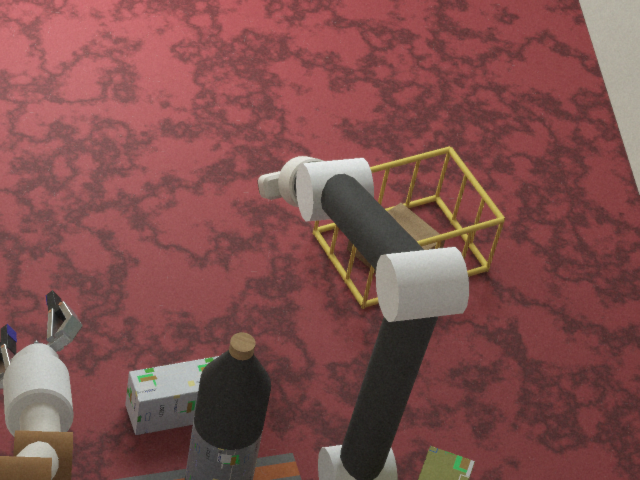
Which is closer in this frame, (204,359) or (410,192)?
(204,359)

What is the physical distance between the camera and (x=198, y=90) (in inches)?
113.58

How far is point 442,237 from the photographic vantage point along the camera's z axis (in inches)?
101.34

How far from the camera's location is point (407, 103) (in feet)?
9.638

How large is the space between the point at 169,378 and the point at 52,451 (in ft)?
1.964

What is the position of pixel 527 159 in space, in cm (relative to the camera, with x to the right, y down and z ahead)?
(33.6, -13.0, 288.6)

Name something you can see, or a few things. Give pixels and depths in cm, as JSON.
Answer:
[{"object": "box", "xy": [164, 395], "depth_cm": 235.6}]

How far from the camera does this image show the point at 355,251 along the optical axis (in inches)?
102.01

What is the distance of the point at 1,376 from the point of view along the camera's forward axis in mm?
1977

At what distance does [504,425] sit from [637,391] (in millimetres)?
220

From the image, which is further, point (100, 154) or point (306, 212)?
point (100, 154)

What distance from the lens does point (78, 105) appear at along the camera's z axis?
111.01 inches

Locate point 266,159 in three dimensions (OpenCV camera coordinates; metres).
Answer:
(-0.084, -0.126, 2.798)

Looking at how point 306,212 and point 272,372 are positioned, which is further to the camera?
point 272,372

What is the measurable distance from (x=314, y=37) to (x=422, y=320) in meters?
1.144

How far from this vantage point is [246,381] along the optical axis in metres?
2.142

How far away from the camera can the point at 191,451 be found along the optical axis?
7.414ft

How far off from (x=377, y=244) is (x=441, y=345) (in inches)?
22.76
